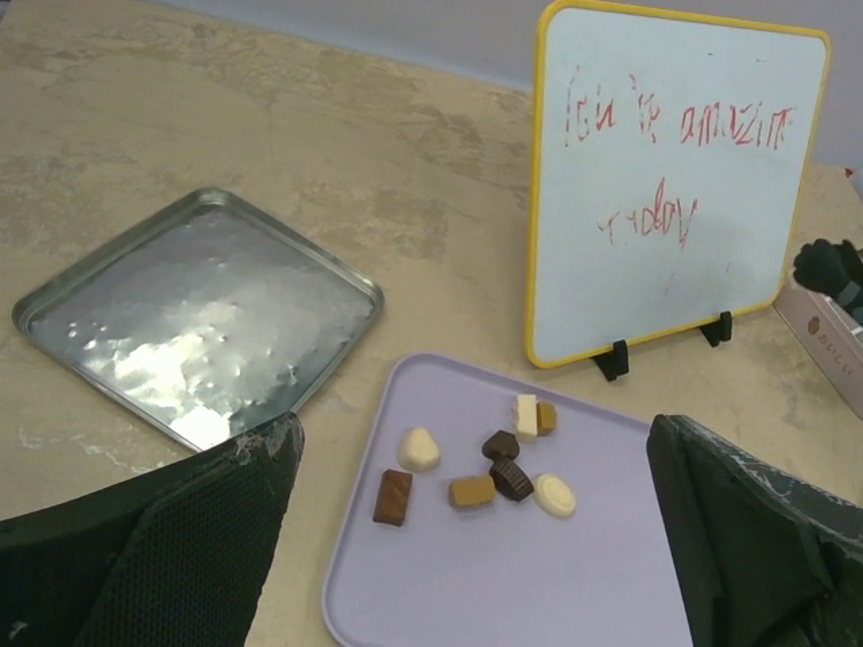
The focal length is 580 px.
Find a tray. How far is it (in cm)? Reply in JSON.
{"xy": [209, 316], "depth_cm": 43.0}
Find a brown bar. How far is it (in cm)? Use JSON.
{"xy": [397, 481], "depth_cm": 40.1}
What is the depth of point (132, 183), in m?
0.468
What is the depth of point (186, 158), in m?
0.501
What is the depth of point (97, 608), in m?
0.075
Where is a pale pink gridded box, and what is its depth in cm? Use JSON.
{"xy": [860, 370], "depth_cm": 62.4}
